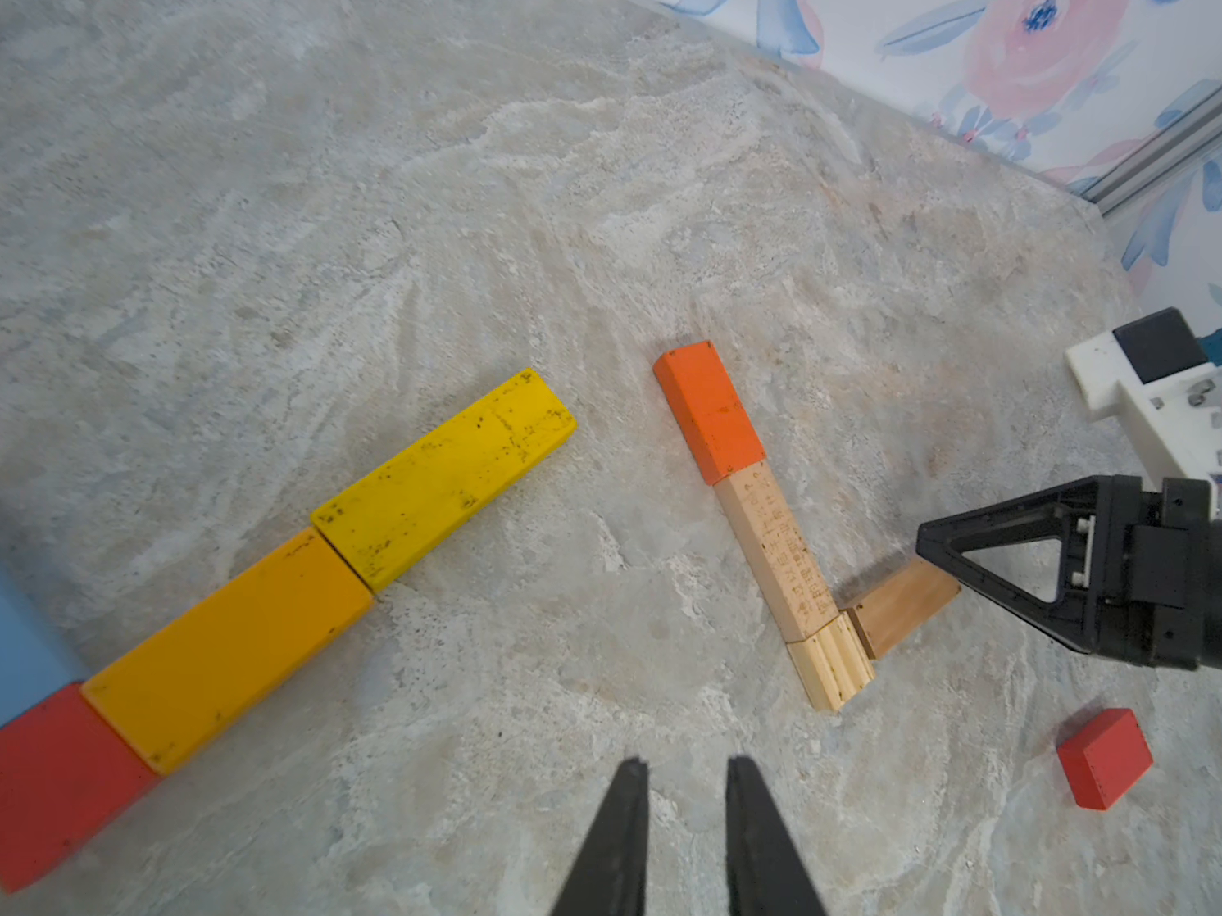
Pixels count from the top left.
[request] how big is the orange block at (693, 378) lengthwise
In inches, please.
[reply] ~2.3in
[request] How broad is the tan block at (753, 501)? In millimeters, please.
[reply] ~28mm
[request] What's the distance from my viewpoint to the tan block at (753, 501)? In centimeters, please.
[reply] ~24.8cm
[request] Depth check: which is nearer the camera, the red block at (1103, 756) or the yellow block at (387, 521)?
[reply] The yellow block
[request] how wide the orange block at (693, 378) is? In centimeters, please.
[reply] ~3.0cm
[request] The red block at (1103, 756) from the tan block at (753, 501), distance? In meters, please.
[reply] ~0.246m
